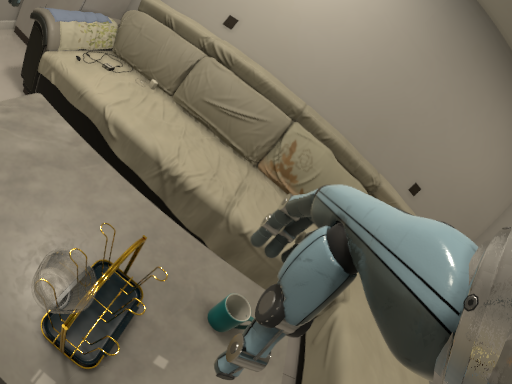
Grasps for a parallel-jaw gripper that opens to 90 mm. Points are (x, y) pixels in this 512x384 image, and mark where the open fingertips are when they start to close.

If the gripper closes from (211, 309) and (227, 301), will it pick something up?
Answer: Yes

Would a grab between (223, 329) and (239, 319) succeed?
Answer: Yes

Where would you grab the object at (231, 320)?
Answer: [[216, 300], [233, 329]]

